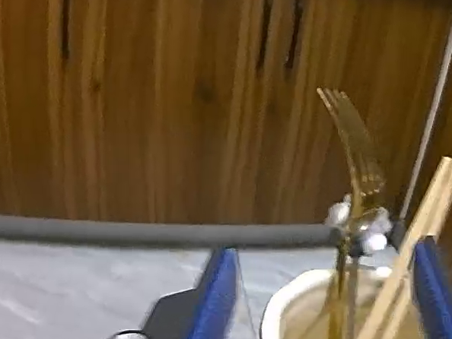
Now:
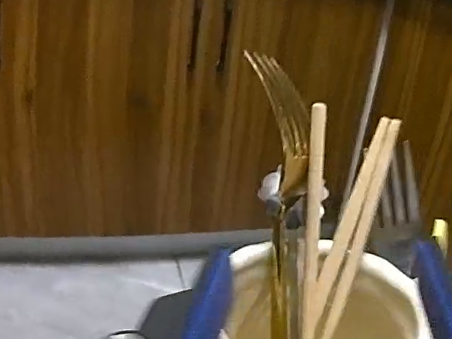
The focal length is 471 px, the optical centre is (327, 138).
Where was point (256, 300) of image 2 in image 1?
[314, 321]
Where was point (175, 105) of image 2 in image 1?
[243, 99]
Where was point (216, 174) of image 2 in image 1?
[280, 168]
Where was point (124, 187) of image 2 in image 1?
[188, 177]
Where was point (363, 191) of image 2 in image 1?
[421, 226]
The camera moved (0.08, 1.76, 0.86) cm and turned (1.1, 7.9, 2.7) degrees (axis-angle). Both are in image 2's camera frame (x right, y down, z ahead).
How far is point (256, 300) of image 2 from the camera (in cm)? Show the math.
Match in image 1: (314, 321)
Lens distortion: too large to triangulate
Depth by eye ≈ 17.8 cm
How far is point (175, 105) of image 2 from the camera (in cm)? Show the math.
Match in image 1: (243, 99)
Lens distortion: too large to triangulate
Depth by eye ≈ 94.6 cm
